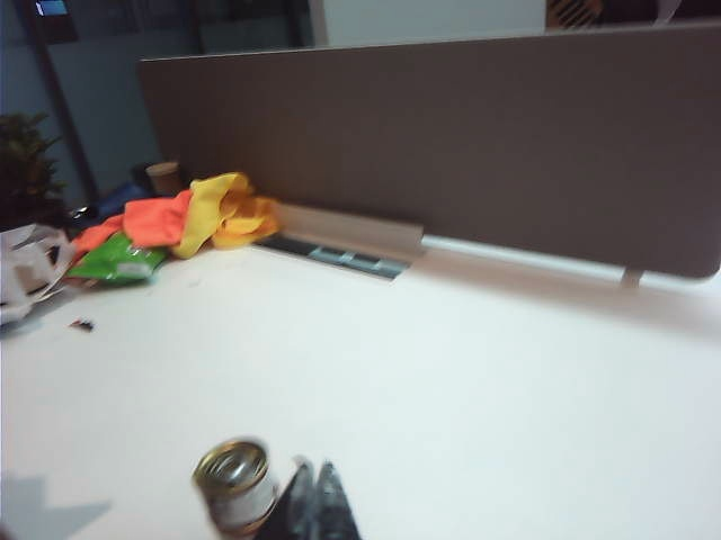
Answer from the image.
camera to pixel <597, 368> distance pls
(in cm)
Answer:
58.5
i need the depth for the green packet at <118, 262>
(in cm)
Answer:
90.7
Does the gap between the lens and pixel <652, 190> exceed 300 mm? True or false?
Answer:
True
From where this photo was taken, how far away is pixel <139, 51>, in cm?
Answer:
331.5
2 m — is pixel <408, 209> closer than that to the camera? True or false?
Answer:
True
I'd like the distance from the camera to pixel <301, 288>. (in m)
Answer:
0.839
